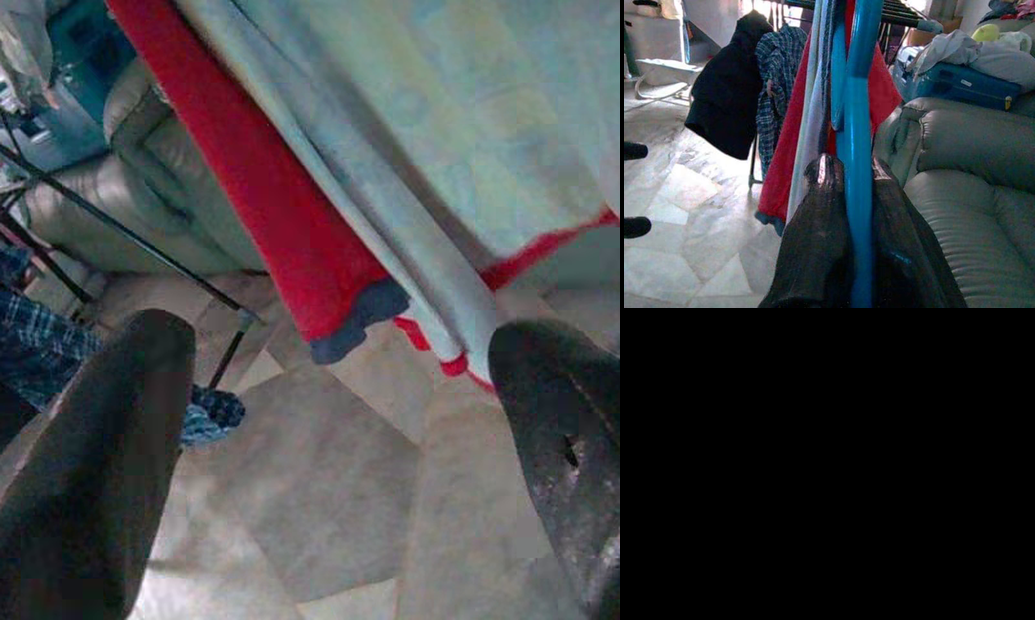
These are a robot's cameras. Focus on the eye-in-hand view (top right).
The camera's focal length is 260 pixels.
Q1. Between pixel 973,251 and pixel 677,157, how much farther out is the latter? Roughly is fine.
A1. Pixel 677,157 sits 786 millimeters further back.

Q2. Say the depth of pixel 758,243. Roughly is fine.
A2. 932 millimeters, roughly.

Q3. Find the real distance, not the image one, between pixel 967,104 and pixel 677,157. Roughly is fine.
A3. Around 1331 millimeters.

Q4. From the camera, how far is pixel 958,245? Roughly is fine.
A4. About 533 millimeters.

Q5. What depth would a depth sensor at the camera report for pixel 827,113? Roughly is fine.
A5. It's 114 millimeters away.

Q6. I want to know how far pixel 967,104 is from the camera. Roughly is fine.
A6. 937 millimeters from the camera.

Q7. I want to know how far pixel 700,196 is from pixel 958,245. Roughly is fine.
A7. Roughly 984 millimeters in a straight line.

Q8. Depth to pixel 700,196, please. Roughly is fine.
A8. Depth: 1093 millimeters.

